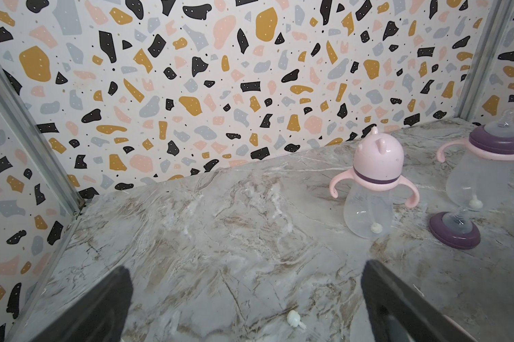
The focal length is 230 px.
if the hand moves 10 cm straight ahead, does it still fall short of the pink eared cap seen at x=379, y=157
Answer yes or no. yes
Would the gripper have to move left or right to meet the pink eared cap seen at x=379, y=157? right
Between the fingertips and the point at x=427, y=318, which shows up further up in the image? the fingertips
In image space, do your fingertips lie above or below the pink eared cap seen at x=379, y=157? below
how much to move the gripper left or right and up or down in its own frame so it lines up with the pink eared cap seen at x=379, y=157 right by 20.2 cm; down by 7.8 cm
